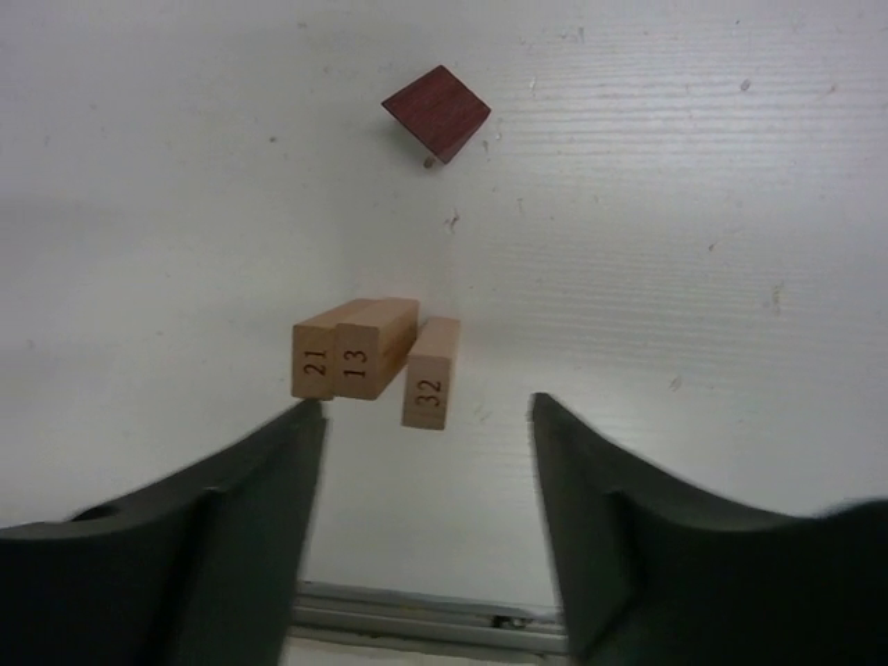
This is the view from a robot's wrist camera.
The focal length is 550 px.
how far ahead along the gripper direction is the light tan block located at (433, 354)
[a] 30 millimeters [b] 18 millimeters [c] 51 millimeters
[a]
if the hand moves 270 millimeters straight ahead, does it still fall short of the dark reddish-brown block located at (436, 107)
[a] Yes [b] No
[b]
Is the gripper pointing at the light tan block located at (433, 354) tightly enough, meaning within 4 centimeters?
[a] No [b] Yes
[b]
